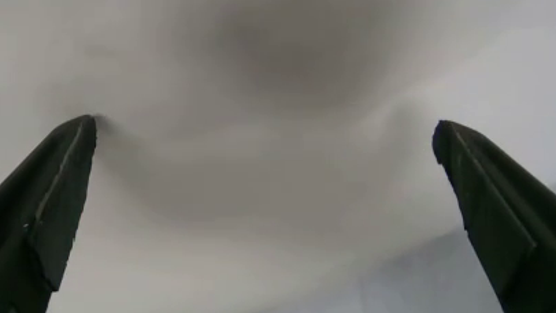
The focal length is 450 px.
| the surface at [380, 310] z distance from camera | 69.3 cm |
| distance camera to the surface at [458, 274] | 65.9 cm |
| Euclidean the surface at [451, 267]–the surface at [380, 310] | 12.2 cm |
| estimated depth of the surface at [371, 305] | 70.0 cm |
| Distance (the surface at [458, 274], the surface at [371, 305]) | 13.2 cm |
